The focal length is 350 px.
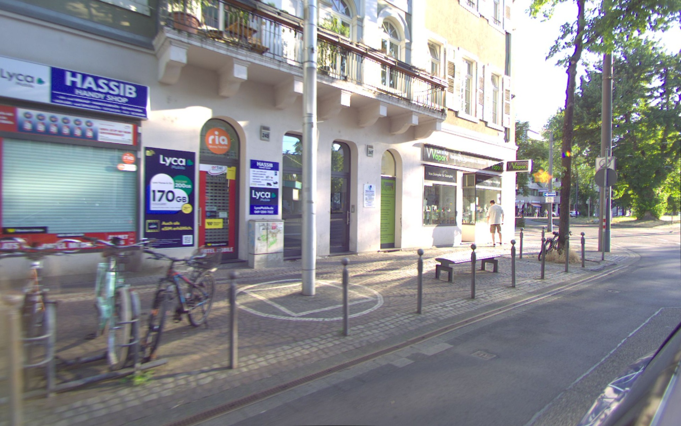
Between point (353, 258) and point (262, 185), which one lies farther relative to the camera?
point (353, 258)

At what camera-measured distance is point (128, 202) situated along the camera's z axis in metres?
6.94

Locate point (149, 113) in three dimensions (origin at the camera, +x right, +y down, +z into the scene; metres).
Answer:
(-3.78, -1.86, 7.13)

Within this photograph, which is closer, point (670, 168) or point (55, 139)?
point (55, 139)

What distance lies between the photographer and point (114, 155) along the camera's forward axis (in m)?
6.82

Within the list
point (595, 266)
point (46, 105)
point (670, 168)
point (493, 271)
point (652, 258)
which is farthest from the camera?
point (670, 168)

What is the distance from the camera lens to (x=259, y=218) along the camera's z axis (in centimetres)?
832

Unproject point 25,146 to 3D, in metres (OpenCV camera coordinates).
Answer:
(-5.27, -1.02, 5.98)

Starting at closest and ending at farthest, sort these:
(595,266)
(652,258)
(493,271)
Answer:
(493,271) < (595,266) < (652,258)

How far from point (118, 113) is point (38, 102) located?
3.83 feet

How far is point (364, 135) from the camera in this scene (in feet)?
35.5

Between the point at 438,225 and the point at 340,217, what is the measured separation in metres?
4.02

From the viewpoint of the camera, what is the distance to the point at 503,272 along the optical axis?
8.28 meters

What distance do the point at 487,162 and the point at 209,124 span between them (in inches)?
465

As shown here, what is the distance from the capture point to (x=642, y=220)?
3784 centimetres

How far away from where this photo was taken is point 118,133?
6.78 m

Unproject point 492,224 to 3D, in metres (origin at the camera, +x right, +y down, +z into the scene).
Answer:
(6.53, 0.61, 14.72)

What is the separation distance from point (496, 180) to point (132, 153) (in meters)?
14.5

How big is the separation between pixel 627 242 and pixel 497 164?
7.33 metres

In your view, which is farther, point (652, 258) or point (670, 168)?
point (670, 168)

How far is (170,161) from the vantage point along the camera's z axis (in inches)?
289

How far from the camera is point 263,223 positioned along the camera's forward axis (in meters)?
8.35

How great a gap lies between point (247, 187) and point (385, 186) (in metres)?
5.19
